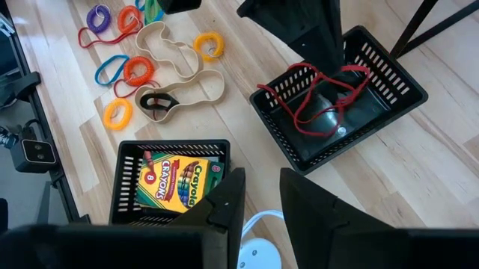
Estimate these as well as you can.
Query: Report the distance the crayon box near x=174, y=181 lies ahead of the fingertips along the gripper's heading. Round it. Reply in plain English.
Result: 0.18 m.
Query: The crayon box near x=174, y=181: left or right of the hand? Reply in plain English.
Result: Left, judging by the image.
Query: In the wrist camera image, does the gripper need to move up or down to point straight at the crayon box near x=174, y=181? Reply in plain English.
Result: It's down.
